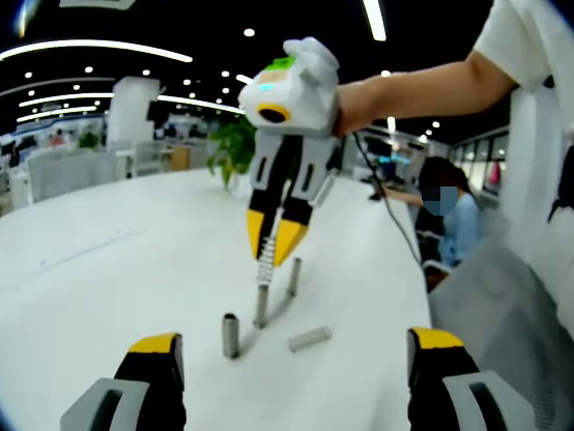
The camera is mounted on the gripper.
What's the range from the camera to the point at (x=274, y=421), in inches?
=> 4.8 inches
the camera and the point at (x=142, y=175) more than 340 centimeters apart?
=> nope
